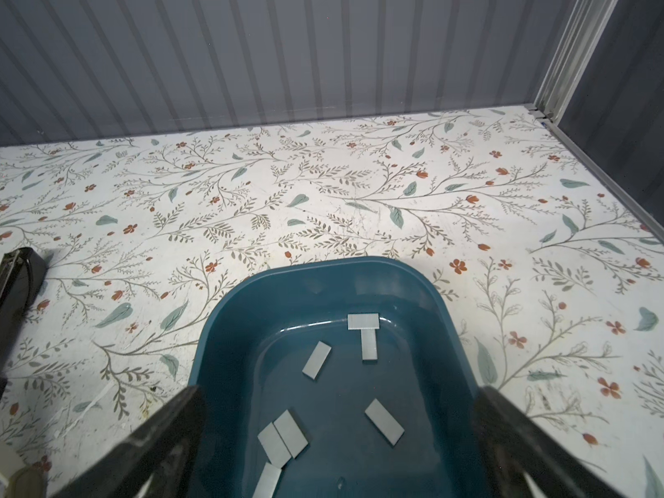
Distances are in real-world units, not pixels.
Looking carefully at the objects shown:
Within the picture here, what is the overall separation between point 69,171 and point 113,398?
0.417m

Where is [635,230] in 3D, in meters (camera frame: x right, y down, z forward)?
(0.324, -0.019, 0.289)

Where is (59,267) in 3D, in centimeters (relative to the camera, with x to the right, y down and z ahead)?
(-31.5, 2.0, 33.2)

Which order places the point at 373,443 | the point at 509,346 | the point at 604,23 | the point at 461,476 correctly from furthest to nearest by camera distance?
1. the point at 604,23
2. the point at 509,346
3. the point at 373,443
4. the point at 461,476

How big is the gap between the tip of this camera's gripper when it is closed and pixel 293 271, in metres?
0.128

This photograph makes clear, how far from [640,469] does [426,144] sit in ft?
1.250

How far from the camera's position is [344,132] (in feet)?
1.549

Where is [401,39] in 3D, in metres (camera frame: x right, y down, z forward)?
(0.114, -0.325, 0.450)

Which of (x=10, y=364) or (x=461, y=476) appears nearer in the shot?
(x=461, y=476)

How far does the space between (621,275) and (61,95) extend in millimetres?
869

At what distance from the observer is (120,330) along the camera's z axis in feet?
0.895

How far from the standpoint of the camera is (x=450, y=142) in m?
0.425

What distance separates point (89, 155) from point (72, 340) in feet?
1.220

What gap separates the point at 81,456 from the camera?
0.211 meters

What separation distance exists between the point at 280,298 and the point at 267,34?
43.0 cm

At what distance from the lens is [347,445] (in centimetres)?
19.5

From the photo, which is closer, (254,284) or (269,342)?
(254,284)

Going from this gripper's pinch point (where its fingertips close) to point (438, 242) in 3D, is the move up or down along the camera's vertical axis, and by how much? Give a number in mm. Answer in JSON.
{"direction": "up", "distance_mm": 55}

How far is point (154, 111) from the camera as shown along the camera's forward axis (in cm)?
54.2

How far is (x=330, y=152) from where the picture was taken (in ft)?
1.432

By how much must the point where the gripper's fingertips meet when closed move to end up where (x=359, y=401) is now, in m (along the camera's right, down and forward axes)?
(0.019, 0.058, 0.115)

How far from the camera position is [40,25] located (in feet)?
1.464

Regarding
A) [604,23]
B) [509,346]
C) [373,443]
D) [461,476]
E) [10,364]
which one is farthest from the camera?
[604,23]

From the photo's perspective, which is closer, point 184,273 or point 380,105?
point 184,273

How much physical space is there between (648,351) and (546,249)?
10.6 centimetres

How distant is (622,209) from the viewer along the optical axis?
0.308 m

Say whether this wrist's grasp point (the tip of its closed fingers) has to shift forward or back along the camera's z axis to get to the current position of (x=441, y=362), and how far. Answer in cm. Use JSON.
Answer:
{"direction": "forward", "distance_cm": 8.9}
